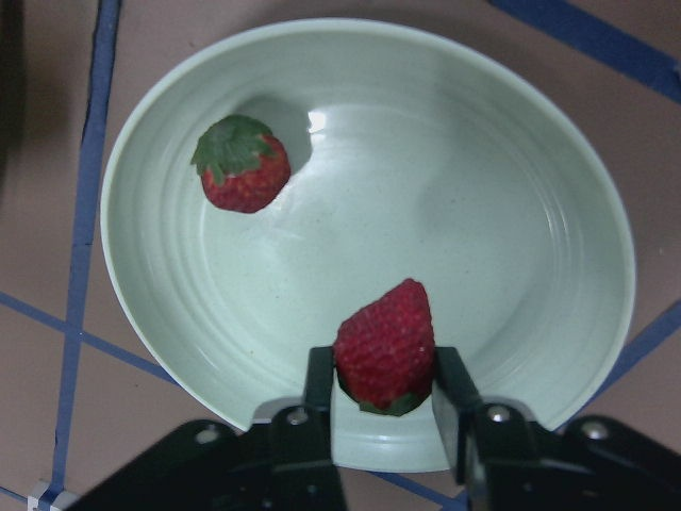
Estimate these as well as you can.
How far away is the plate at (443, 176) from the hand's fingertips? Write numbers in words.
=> three inches
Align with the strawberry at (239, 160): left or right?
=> left
